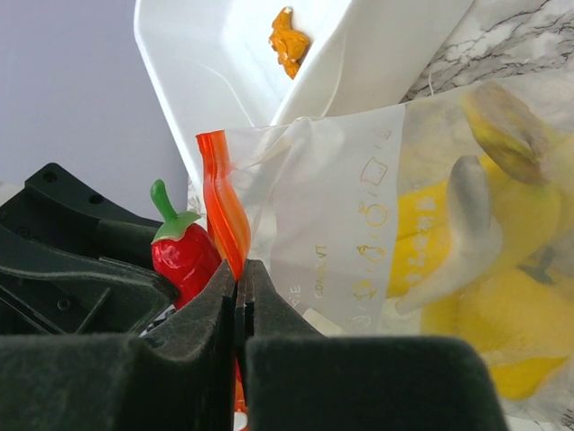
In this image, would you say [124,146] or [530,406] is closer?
[530,406]

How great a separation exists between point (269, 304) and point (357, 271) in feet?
0.324

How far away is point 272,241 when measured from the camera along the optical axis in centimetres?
16.7

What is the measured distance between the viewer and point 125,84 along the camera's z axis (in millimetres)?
719

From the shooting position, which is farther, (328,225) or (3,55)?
(3,55)

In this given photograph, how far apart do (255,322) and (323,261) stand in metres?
0.097

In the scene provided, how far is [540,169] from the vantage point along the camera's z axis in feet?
0.831

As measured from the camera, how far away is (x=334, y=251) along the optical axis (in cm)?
18.2

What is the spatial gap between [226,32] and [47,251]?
551mm

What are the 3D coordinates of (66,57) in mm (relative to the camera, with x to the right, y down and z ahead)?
(-383, -274, 651)

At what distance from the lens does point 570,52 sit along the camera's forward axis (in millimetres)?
275

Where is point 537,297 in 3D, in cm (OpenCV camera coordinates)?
(15.5, 5.1, 25.2)

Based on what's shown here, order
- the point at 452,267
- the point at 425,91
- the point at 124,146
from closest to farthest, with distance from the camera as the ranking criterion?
the point at 452,267
the point at 425,91
the point at 124,146

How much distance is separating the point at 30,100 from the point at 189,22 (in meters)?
0.302

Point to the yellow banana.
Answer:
(426, 242)

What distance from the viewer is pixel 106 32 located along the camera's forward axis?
2.247ft

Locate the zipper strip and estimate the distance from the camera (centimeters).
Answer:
[223,206], 13.5 centimeters

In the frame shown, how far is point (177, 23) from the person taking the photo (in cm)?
58.9

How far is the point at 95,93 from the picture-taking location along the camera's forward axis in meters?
0.689
